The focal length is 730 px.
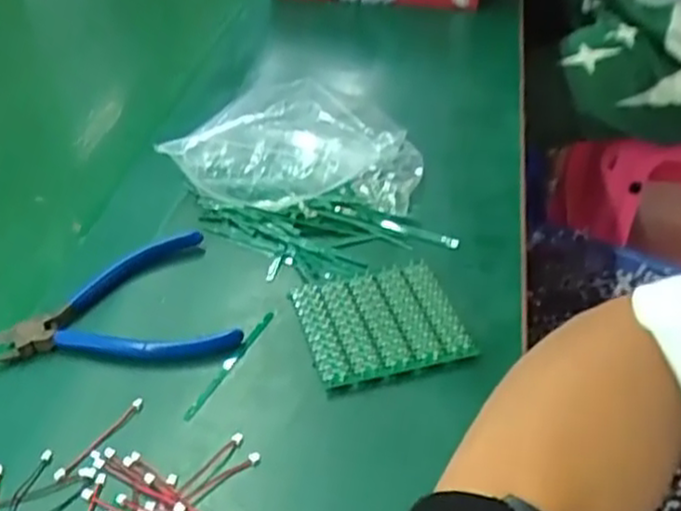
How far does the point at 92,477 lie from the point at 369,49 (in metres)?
0.60

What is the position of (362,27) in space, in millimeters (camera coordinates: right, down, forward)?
(24, -253, 807)

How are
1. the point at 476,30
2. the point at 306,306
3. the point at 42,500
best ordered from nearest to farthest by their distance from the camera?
the point at 42,500, the point at 306,306, the point at 476,30

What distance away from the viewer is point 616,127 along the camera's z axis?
3.713ft

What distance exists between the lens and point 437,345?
41.5 centimetres

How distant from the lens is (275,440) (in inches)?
14.62

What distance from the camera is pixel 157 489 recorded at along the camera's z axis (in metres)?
0.35

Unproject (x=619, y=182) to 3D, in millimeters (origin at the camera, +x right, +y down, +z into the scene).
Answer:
(484, -127, 1299)

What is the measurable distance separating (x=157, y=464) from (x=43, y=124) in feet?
3.19

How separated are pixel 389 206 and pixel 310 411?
0.602 feet

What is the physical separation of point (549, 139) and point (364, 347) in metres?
0.85

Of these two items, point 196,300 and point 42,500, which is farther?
point 196,300

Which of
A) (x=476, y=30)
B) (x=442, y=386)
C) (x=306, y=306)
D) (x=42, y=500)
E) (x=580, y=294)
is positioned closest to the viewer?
(x=42, y=500)

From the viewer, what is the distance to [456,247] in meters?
0.49

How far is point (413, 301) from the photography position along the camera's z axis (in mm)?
445

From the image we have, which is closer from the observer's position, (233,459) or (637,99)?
(233,459)

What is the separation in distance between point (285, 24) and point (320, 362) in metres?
0.55

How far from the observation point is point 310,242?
0.49 metres

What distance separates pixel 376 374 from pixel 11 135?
36.96 inches

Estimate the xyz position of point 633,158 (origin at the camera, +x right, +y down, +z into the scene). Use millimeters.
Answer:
(481, -160, 1231)

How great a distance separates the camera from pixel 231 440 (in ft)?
1.21

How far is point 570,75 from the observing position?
1131 mm
